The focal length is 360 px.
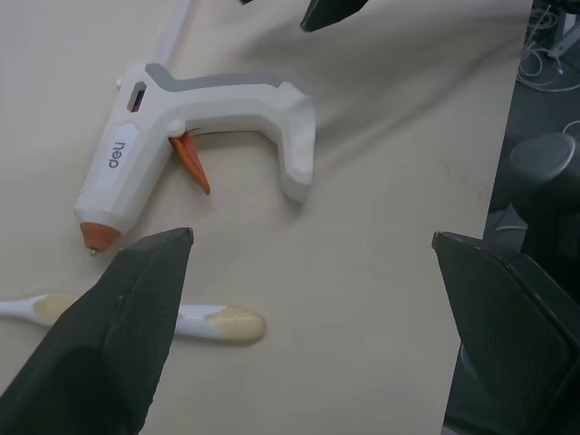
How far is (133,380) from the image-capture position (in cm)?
6.5

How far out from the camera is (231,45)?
0.945 ft

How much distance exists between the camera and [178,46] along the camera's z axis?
0.286 meters

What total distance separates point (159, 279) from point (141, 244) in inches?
0.42

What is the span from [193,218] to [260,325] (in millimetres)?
78

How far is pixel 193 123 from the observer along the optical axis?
0.752ft

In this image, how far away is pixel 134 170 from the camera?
0.210 m

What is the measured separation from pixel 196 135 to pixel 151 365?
0.646 ft

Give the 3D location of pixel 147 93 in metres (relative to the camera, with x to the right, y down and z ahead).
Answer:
(-0.093, -0.082, 0.231)

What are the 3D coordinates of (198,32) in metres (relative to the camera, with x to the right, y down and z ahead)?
(-0.075, -0.156, 0.295)

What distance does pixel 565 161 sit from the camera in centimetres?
38.3

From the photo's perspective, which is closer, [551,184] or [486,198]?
[486,198]

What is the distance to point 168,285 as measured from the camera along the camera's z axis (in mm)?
84

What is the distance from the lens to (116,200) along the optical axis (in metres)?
0.203

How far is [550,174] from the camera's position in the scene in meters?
0.387

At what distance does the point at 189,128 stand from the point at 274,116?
0.055m

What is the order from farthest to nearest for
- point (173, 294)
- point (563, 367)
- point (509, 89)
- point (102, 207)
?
point (509, 89) → point (102, 207) → point (173, 294) → point (563, 367)

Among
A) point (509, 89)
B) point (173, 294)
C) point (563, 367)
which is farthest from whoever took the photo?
point (509, 89)

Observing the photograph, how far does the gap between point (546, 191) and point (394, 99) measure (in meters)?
0.244

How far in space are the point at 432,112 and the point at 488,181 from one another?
6.6 centimetres

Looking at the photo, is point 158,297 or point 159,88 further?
point 159,88

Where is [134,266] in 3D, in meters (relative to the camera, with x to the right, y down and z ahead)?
(-0.031, 0.010, 0.070)

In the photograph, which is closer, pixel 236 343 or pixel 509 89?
pixel 236 343
